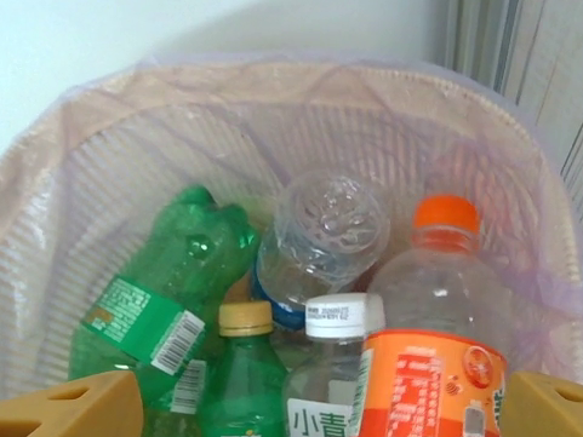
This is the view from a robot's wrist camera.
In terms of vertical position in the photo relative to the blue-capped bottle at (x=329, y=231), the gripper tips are further down.
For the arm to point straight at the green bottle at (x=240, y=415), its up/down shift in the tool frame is 5.1 inches down.
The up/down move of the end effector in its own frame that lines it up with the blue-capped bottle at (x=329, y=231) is 1.7 inches down.
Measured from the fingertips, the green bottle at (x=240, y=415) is 6.8 inches away.
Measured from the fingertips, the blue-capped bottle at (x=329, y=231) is 6.2 inches away.
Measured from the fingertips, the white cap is 5.4 inches away.
